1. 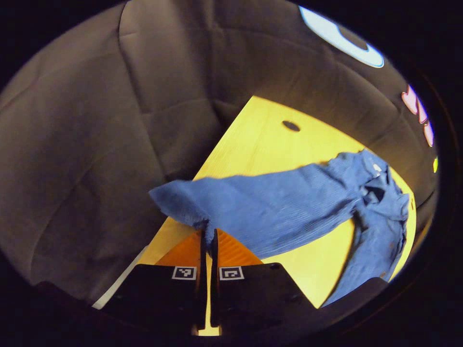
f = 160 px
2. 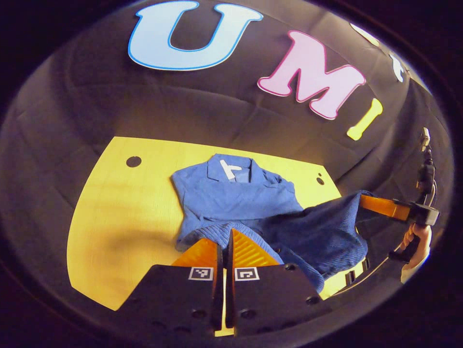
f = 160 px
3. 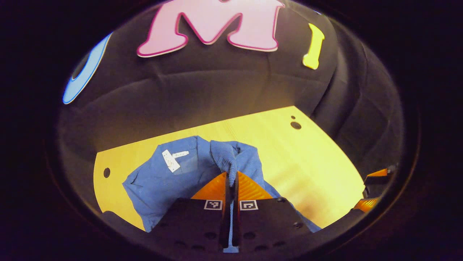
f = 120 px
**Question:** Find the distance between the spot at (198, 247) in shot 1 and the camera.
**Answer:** About 9.9 centimeters.

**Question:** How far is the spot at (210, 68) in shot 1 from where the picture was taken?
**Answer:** About 33.8 centimeters.

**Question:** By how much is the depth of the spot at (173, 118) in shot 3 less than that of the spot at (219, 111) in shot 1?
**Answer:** 19.4 centimeters.

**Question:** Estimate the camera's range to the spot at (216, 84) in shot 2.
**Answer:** About 35.5 centimeters.

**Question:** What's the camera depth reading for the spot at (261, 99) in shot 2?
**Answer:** About 41.1 centimeters.

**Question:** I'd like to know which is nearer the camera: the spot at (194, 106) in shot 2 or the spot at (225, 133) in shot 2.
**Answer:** The spot at (194, 106) in shot 2.

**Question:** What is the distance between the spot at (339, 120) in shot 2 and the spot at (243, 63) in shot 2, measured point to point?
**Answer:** About 47.3 centimeters.

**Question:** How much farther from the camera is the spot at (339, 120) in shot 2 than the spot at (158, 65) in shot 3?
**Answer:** 34.6 centimeters.

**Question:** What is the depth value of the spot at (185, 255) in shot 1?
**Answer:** About 8.7 centimeters.

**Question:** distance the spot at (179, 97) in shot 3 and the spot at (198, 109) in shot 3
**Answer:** About 7.5 centimeters.

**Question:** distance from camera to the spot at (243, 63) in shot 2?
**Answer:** About 28.9 centimeters.

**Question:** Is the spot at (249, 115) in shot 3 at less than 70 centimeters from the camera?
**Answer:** Yes.

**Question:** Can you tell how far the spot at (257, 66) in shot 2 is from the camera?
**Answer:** About 30.0 centimeters.

